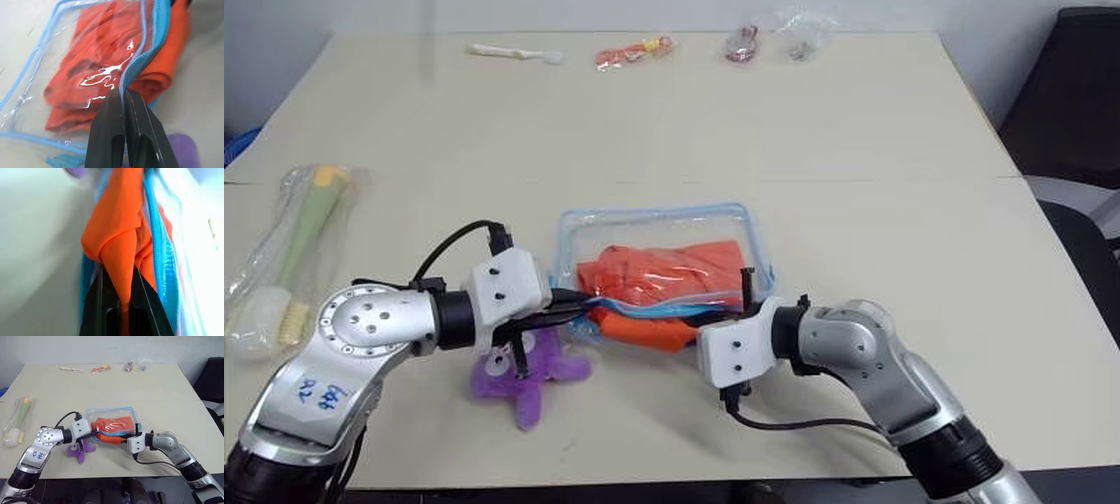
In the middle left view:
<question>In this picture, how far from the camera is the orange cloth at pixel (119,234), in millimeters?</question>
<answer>It's roughly 76 millimeters from the lens.</answer>
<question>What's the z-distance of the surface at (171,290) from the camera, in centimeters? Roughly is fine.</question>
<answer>Its depth is about 10 centimeters.</answer>
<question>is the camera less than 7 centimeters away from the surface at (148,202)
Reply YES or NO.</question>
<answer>NO.</answer>
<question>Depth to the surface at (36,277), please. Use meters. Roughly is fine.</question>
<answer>Maybe 0.11 meters.</answer>
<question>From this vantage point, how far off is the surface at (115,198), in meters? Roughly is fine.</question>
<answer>Close to 0.09 meters.</answer>
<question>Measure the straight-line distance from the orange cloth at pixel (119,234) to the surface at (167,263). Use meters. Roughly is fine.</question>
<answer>Approximately 0.05 meters.</answer>
